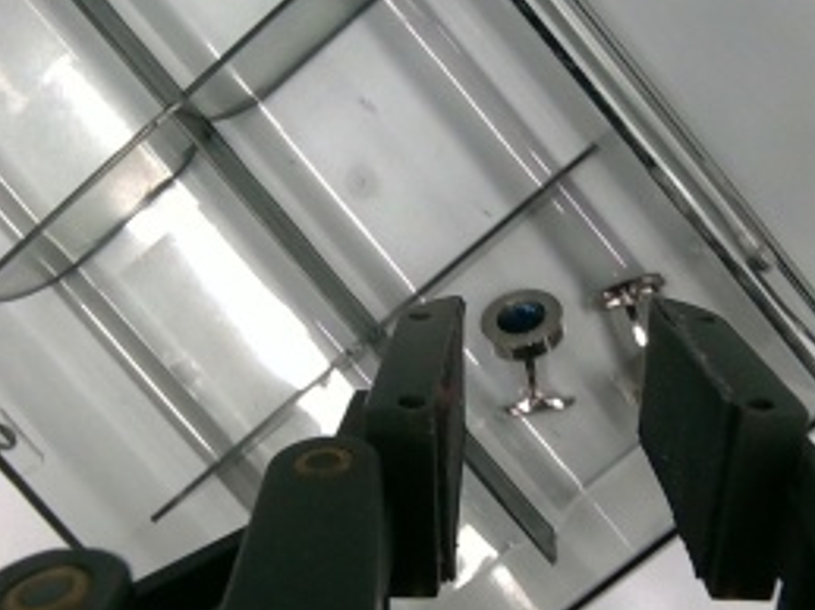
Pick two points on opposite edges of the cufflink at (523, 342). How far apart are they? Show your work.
Actual size ≈ 2.8 cm
Opposite edges: (520, 290), (528, 409)
Size in the image = √((528 - 520)² + (409 - 290)²) = 119 px
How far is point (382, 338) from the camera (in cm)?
15.6
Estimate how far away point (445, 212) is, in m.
0.153
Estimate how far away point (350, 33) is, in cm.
14.8
